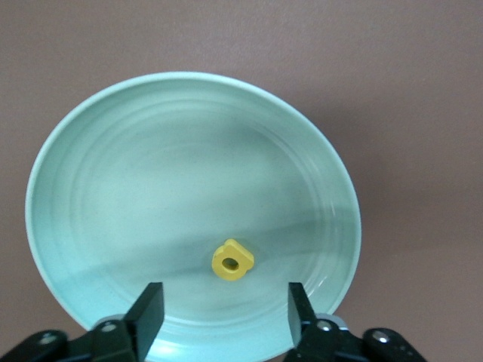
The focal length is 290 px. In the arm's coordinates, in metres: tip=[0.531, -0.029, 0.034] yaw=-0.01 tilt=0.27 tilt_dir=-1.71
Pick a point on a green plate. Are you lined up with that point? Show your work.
Green plate: pixel (113, 188)
Going straight down, the gripper lands at: (229, 259)
Offset right in the image: about -0.073 m
Offset up in the image: about 0.049 m
Image right, in the arm's axes = (cos(yaw), sin(yaw)) = (cos(-0.01), sin(-0.01)) = (1.000, -0.010)
Image up, in the arm's axes = (-sin(yaw), cos(yaw)) = (0.010, 1.000)
Move = offset right * image right + offset up * image up = -0.073 * (1.000, -0.010) + 0.049 * (0.010, 1.000) = (-0.073, 0.050) m
New position = tip + move = (0.531, -0.029) + (-0.073, 0.050) = (0.458, 0.021) m
Distance to move = sqrt((-0.073)^2 + 0.050^2) = 0.088 m
Lined up (within 0.02 m)? 0.088 >= 0.02, so no
